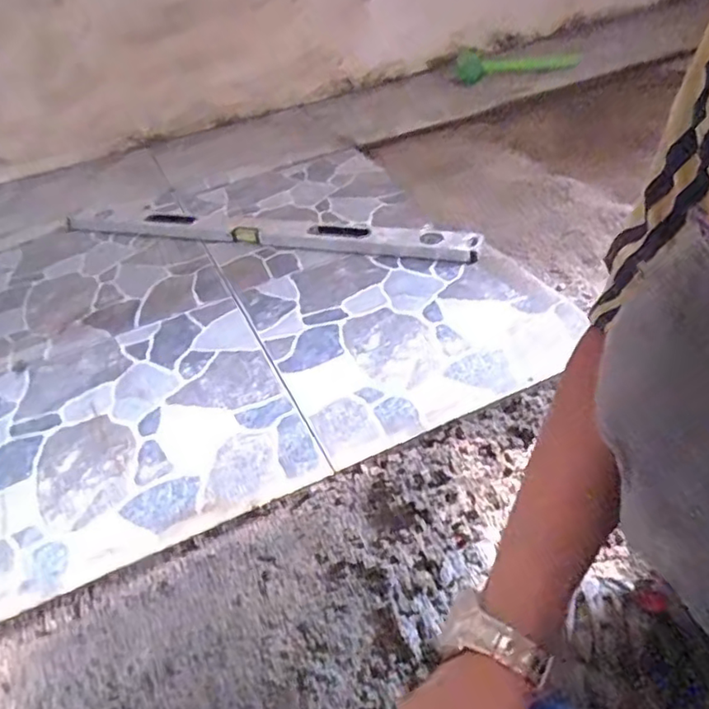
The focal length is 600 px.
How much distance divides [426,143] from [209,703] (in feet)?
3.571

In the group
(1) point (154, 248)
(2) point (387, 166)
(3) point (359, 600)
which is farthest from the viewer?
(2) point (387, 166)

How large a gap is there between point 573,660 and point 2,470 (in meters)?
0.639

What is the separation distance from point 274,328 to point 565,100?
2.906 ft

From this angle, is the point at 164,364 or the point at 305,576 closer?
the point at 305,576

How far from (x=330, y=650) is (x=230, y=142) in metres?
1.201

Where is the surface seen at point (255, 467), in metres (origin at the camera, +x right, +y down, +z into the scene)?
(-0.112, 0.127, 0.678)

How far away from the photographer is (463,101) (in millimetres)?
1409

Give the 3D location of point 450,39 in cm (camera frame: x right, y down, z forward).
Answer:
(26.0, -85.3, 162.4)

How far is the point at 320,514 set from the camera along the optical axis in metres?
0.643

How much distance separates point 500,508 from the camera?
0.626 metres

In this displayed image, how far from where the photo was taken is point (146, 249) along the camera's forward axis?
103.8 centimetres

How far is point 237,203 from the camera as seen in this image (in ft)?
3.743

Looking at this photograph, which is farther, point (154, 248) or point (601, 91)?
point (601, 91)

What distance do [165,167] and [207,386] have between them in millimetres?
814

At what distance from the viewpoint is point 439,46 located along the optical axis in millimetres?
1616

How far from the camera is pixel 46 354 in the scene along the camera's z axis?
864mm

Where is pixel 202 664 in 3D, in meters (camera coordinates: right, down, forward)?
(-0.138, 0.282, 0.545)

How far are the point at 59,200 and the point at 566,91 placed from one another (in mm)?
1107

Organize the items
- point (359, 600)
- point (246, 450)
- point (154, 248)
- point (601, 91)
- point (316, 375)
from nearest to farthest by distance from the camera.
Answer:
1. point (359, 600)
2. point (246, 450)
3. point (316, 375)
4. point (154, 248)
5. point (601, 91)

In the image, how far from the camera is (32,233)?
1.097m

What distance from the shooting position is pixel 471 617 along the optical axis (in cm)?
34.2

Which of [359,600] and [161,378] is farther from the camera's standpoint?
[161,378]
